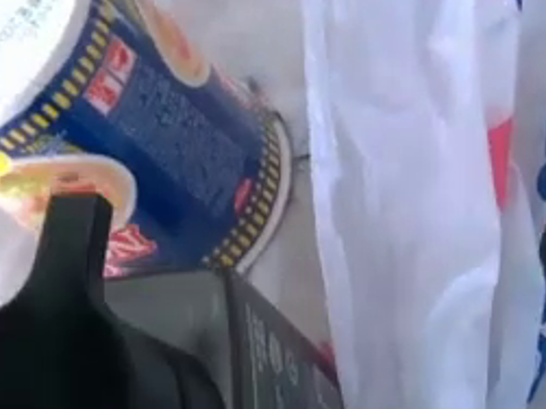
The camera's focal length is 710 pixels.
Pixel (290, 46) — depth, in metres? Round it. roughly 0.26 metres
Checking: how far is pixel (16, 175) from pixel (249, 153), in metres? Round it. roughly 0.07 metres
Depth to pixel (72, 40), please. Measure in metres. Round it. roughly 0.16 metres
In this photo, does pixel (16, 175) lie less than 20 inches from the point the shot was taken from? yes
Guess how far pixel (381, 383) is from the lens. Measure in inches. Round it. roughly 6 inches
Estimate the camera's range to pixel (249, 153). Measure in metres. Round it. roughly 0.22 metres
